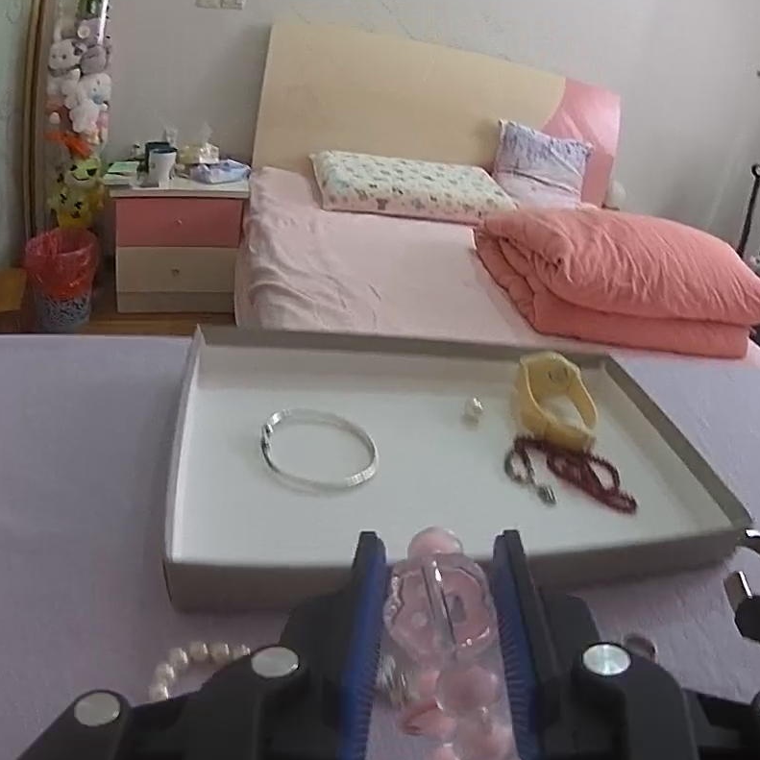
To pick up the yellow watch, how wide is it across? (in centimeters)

6.1 centimeters

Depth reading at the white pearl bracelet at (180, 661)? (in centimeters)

20.9 centimeters

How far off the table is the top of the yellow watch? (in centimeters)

3.7 centimeters

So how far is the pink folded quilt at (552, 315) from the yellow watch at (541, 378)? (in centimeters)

89.8 centimeters

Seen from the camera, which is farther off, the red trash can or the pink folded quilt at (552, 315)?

the red trash can

